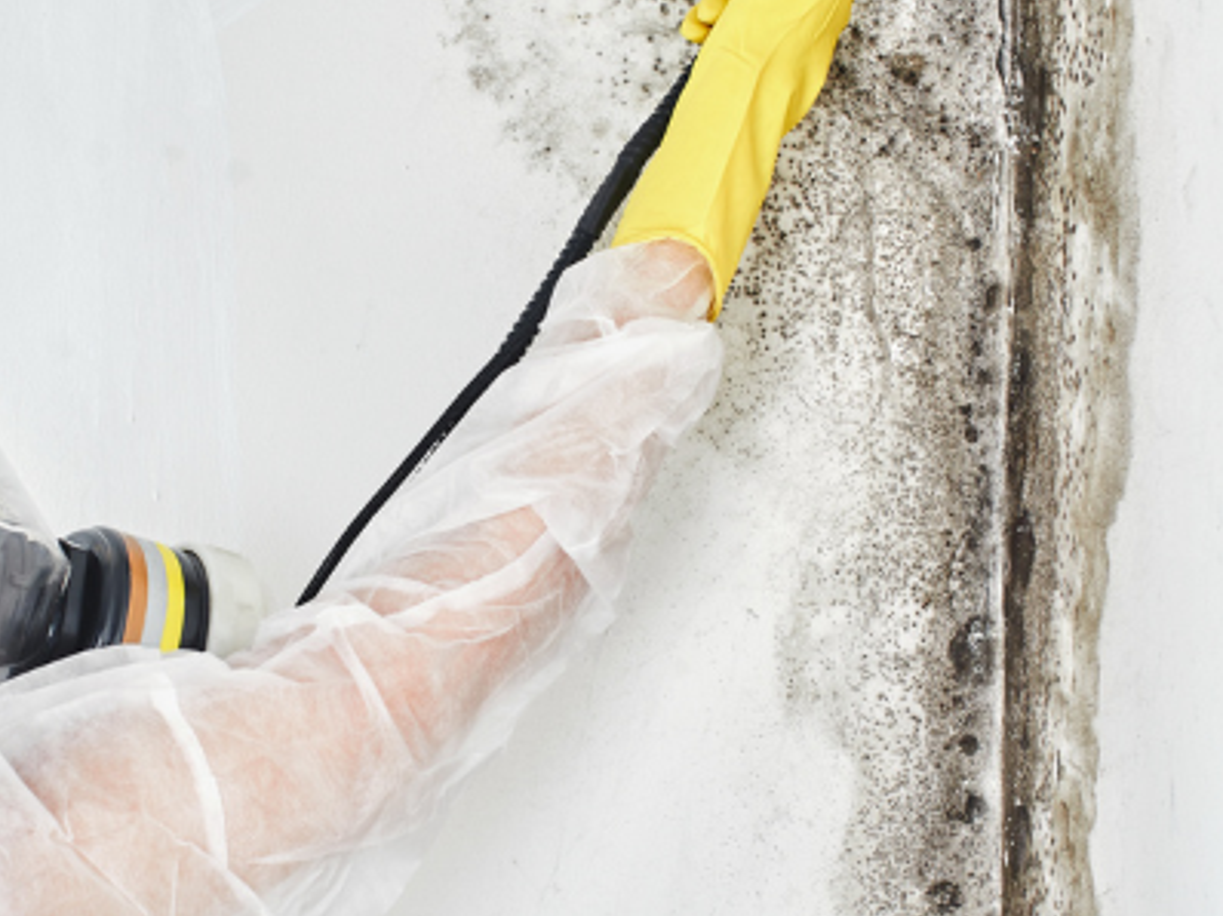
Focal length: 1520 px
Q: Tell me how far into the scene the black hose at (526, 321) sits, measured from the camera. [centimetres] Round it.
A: 80 centimetres
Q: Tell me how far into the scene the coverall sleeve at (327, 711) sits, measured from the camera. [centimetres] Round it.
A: 61 centimetres
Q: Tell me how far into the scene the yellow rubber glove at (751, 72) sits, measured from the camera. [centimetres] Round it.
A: 77 centimetres
